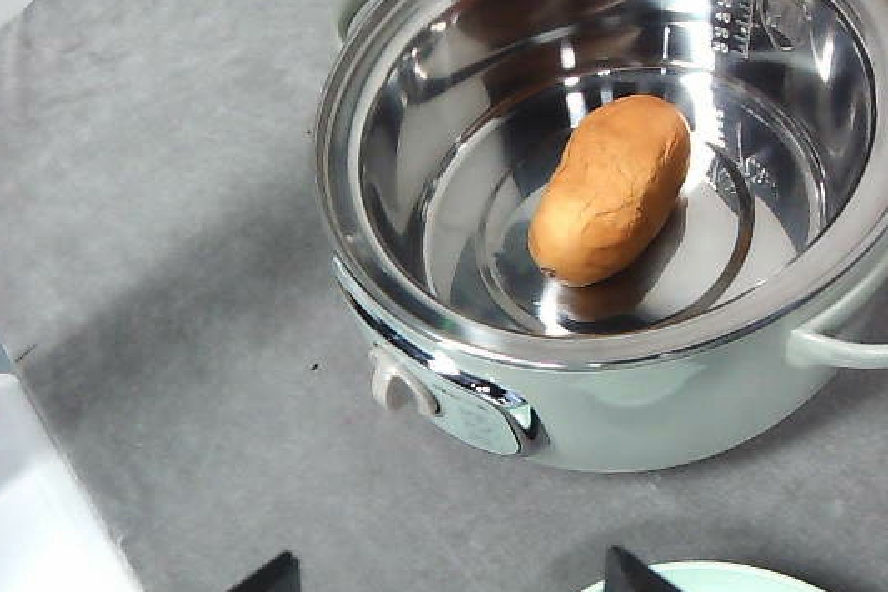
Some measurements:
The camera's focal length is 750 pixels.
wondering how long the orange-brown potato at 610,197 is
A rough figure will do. 9 cm
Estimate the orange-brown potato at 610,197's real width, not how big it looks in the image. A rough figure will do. 5 cm
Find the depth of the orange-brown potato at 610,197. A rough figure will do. 32 cm
